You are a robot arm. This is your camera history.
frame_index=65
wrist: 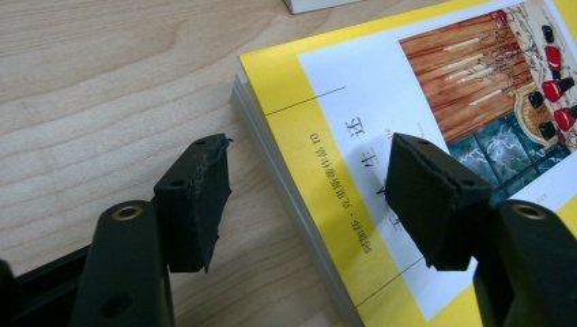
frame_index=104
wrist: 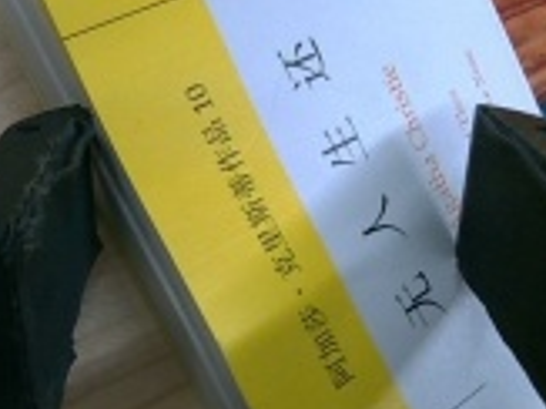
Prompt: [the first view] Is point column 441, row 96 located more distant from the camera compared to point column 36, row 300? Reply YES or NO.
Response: YES

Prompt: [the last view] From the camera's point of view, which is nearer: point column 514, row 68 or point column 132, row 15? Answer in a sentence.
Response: Between point column 132, row 15 and point column 514, row 68, the nearer to the camera turns out to be point column 132, row 15.

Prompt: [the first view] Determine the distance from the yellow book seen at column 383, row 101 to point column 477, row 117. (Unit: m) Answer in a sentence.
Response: The distance from the yellow book seen at column 383, row 101 to point column 477, row 117 is 0.053 metres.

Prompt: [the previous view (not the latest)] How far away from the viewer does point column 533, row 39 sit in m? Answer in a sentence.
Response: Along the camera's viewing axis, point column 533, row 39 is 0.173 metres out.

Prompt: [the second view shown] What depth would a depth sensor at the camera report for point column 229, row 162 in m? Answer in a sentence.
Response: From where the picture was taken, point column 229, row 162 is about 0.092 metres away.

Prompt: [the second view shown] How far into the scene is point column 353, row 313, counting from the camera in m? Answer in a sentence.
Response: In camera coordinates, point column 353, row 313 has a depth of 0.096 metres.

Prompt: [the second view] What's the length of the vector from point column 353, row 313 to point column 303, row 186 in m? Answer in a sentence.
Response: As the crow flies, point column 353, row 313 to point column 303, row 186 is 0.018 metres.

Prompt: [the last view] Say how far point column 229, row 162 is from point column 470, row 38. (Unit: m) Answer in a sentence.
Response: The direct distance between point column 229, row 162 and point column 470, row 38 works out to 0.044 metres.

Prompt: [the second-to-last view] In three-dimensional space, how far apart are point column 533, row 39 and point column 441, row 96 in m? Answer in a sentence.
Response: Point column 533, row 39 and point column 441, row 96 sit about 0.105 metres from each other.

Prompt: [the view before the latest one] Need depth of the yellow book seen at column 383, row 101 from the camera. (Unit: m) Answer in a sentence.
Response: Looking through the camera, the yellow book seen at column 383, row 101 is about 0.108 metres away.

